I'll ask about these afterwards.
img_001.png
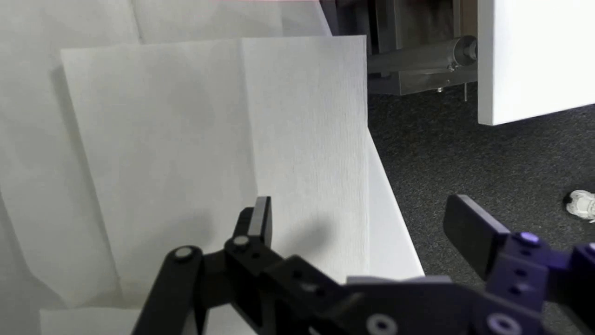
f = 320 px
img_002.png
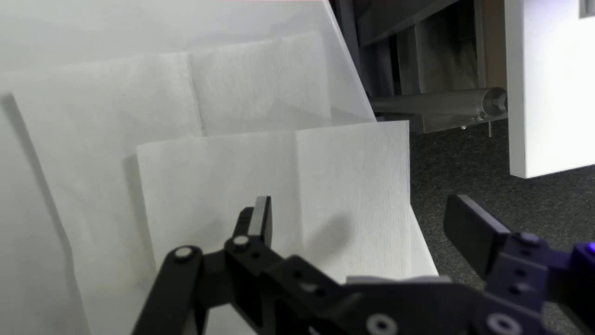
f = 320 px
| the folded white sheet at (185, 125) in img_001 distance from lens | 17.2 centimetres |
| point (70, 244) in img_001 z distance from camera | 18.1 centimetres |
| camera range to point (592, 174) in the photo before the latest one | 132.0 centimetres |
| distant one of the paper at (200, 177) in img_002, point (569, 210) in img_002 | Point (569, 210) in img_002 |
